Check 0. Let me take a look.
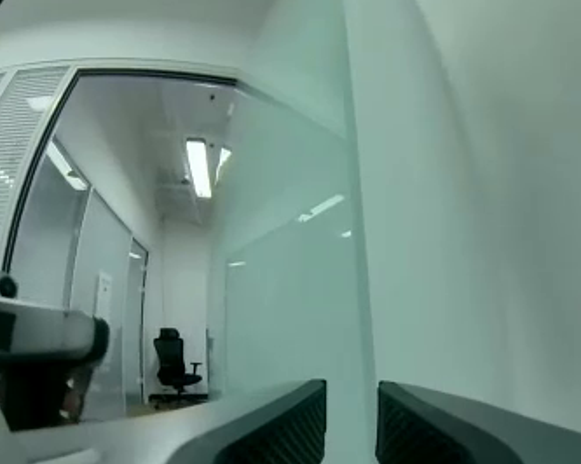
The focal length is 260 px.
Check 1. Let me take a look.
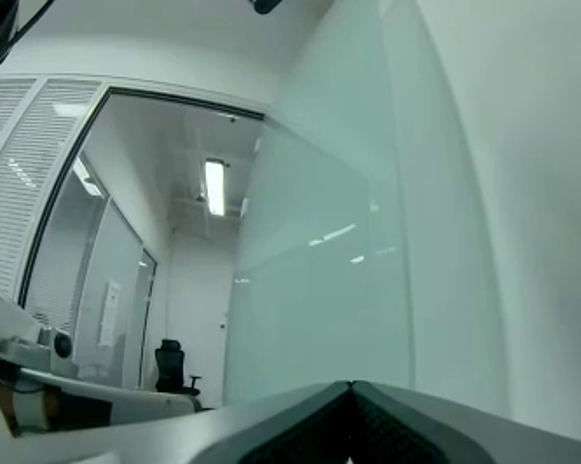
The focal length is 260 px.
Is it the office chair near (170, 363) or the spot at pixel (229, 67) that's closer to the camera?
The spot at pixel (229, 67)
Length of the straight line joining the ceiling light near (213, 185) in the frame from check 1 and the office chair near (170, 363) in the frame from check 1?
2.29 meters
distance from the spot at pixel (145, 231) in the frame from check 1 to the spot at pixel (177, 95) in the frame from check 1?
2.50 meters
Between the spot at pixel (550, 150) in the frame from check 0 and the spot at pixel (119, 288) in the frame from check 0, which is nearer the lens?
The spot at pixel (550, 150) in the frame from check 0
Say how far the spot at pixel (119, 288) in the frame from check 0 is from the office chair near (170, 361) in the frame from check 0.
1.15 meters
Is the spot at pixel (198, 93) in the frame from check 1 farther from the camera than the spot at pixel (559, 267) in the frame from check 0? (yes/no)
Yes
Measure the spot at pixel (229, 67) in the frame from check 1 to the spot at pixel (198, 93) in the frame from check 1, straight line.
0.26 meters
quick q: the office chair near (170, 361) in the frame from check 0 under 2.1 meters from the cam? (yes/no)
No
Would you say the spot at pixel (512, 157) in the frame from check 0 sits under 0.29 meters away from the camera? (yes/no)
Yes
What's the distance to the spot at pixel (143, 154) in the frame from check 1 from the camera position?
2.89 meters
